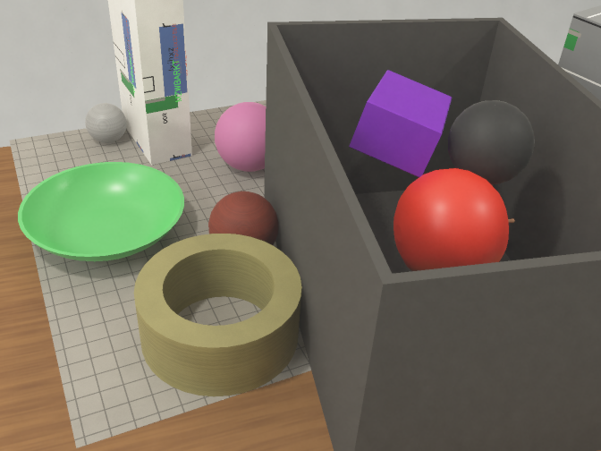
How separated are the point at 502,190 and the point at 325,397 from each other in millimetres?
256

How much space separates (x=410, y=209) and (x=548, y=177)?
0.148m

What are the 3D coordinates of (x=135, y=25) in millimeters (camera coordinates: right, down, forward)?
(-141, -171, 572)

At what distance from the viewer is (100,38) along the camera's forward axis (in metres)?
2.743

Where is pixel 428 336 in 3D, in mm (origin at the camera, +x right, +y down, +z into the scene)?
(61, 53, 313)

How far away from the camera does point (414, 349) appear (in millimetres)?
317

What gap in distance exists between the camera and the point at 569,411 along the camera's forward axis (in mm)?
383

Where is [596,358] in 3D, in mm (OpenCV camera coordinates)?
(161, 72, 355)

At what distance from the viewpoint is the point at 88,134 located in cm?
69.4

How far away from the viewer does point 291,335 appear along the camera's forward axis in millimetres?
450

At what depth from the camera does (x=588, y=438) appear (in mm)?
409

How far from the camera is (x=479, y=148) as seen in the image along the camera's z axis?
1.382 ft

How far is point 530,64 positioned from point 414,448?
30.5 centimetres

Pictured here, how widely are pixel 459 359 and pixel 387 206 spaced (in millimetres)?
299

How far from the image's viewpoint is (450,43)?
1.807ft

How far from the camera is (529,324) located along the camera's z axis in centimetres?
32.4
